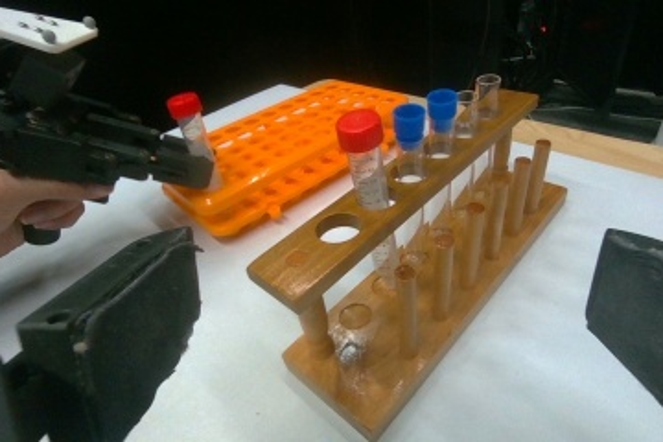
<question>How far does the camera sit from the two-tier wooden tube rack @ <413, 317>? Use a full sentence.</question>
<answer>The camera sees the two-tier wooden tube rack @ <413, 317> at a depth of 194 mm.</answer>
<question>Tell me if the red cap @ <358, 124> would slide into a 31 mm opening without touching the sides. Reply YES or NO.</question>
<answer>YES</answer>
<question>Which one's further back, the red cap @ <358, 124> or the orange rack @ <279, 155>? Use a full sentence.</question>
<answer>Comparing how far the red cap @ <358, 124> and the orange rack @ <279, 155> are from the camera, the farther is the orange rack.</answer>
